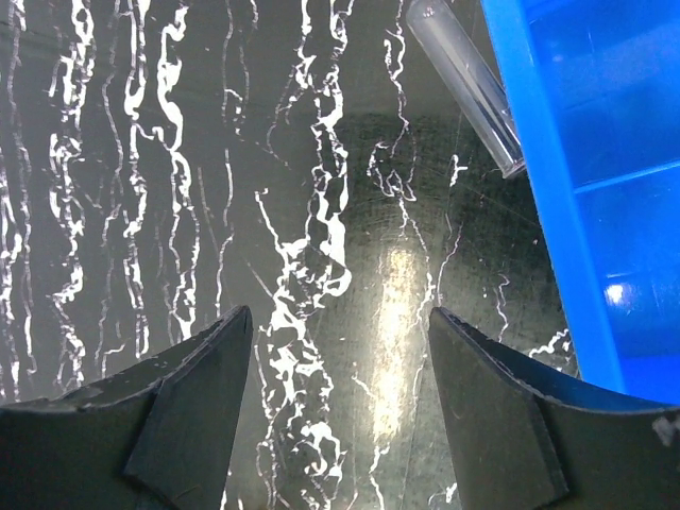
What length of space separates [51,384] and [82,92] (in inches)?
12.33

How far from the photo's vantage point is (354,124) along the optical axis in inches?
9.54

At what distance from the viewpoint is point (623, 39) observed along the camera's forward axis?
0.575ft

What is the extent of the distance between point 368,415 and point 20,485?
0.239 metres

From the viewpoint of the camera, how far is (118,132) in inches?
13.41

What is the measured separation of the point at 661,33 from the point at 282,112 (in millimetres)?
195

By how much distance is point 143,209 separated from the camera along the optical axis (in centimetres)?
33.9

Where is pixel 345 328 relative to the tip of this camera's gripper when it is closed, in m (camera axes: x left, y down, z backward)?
(-0.003, 0.025, -0.117)

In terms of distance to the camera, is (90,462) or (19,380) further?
(19,380)

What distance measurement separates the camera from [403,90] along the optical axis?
8.90 inches

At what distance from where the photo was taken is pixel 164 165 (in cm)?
32.1

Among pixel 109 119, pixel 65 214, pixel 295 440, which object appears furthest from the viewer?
pixel 65 214

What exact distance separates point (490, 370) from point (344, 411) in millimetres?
206

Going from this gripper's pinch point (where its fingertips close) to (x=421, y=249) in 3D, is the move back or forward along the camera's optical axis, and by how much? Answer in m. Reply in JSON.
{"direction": "forward", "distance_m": 0.086}

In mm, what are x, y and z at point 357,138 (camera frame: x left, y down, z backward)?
(-8, -71, -243)

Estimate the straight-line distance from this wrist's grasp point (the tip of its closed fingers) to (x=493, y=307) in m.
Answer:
0.109

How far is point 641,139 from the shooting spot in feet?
0.583

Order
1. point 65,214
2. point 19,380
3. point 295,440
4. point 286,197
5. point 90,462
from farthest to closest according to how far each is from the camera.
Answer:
1. point 19,380
2. point 65,214
3. point 295,440
4. point 286,197
5. point 90,462

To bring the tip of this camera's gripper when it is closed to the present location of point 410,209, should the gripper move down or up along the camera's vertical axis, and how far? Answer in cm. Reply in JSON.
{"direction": "up", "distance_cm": 4.7}

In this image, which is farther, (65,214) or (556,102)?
(65,214)

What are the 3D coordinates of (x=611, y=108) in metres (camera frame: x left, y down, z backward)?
(-0.118, -0.066, -0.181)

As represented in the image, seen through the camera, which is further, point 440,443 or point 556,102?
point 440,443

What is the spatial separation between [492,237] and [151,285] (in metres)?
0.276

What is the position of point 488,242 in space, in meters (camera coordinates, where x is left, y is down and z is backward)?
(-0.075, -0.009, -0.217)

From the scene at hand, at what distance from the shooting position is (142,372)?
0.087 meters

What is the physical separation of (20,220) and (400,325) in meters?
0.425

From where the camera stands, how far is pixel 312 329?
278 mm
